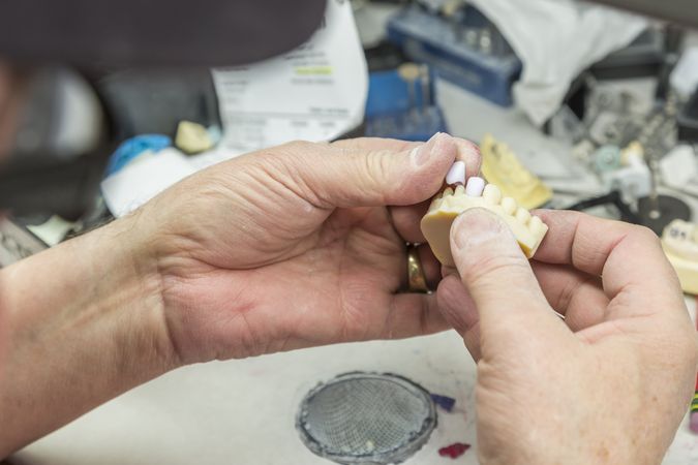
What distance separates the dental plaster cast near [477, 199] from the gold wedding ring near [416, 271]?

6.5 centimetres

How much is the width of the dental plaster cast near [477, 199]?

4.6 centimetres

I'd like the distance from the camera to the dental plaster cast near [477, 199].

46.9 centimetres

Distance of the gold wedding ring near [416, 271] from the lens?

52.3 centimetres

